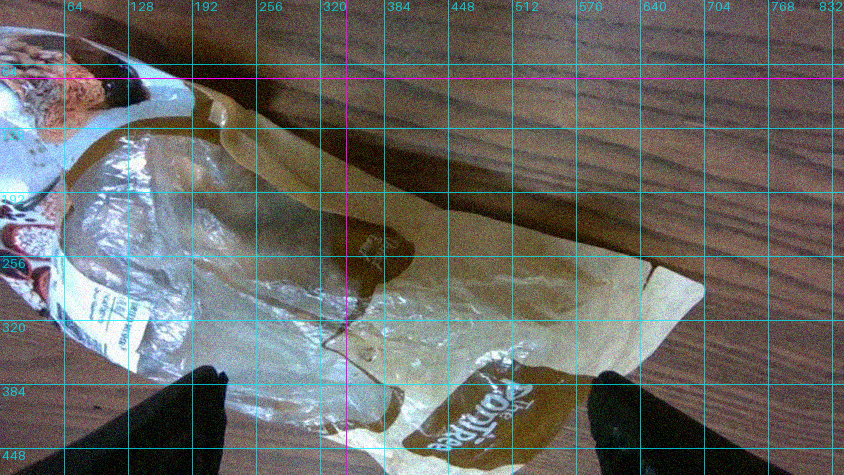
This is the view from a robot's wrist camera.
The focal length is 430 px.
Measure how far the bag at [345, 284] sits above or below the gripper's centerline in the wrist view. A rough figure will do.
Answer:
Up by 1 cm
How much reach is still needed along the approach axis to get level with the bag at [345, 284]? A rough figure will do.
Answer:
3 cm
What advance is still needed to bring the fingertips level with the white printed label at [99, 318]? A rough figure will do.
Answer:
4 cm
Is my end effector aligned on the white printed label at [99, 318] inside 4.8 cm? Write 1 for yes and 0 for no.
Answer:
0
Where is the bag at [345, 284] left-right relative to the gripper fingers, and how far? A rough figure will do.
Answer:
Left by 2 cm
